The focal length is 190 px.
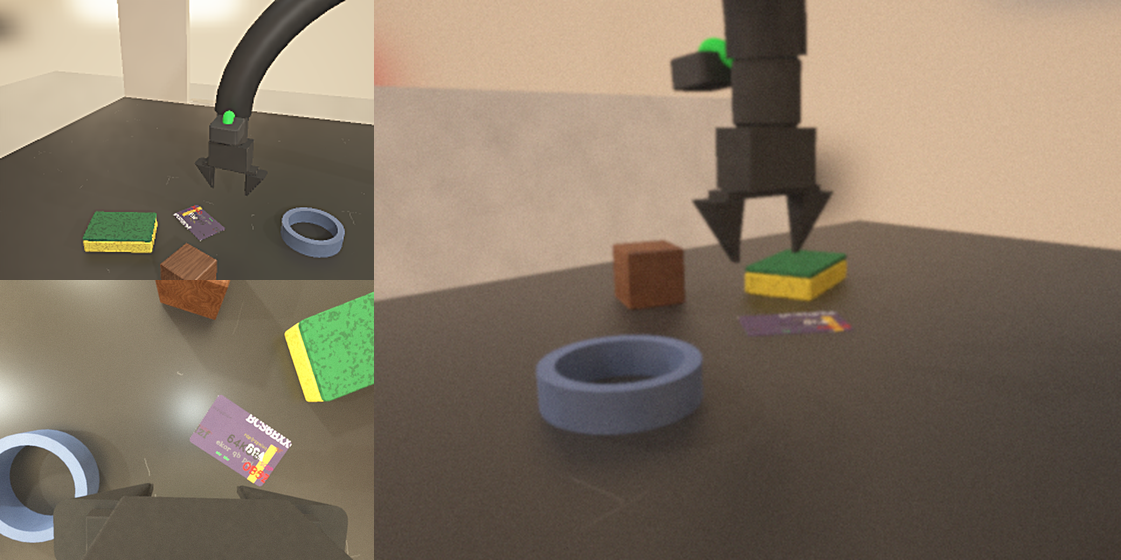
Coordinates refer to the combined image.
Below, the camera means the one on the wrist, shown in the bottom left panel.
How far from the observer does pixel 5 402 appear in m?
0.178

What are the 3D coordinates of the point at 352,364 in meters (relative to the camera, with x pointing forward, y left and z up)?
(0.155, -0.133, 0.046)

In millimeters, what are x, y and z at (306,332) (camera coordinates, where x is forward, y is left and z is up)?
(152, -95, 70)

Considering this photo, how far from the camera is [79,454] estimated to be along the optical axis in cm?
16.8

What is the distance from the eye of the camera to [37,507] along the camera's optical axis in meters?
0.188

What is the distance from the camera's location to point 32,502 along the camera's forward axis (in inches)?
7.38

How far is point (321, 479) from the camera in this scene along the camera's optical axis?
191 millimetres

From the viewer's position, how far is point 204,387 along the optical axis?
0.594ft

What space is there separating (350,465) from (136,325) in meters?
0.247

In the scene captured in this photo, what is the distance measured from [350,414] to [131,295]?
0.771ft

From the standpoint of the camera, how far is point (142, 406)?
181mm

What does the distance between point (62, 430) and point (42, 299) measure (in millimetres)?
120

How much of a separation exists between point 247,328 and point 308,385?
76 mm

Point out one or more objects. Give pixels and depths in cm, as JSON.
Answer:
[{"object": "card", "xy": [240, 440], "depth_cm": 18.5}, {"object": "sponge", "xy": [335, 350], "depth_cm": 15.4}]

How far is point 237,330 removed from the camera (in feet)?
0.581
